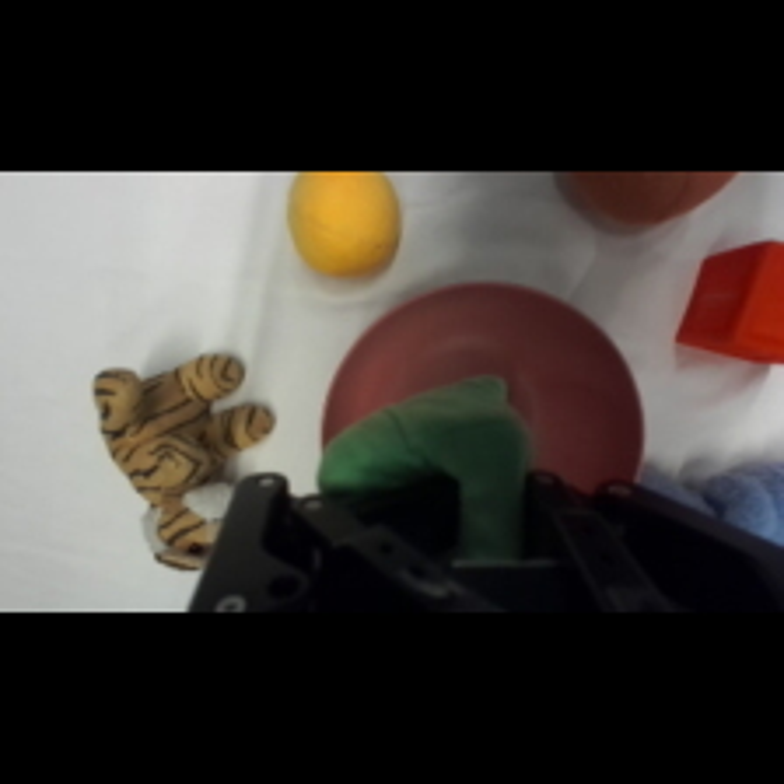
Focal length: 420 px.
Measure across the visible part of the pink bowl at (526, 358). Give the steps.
Actual span ≈ 16.3 cm
Edge pixels: (348, 354), (639, 402)
Apparent span = √((639 − 348)² + (402 − 354)²) = 295 px
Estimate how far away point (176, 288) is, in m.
0.298
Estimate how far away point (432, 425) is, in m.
0.128
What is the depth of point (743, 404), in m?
0.287
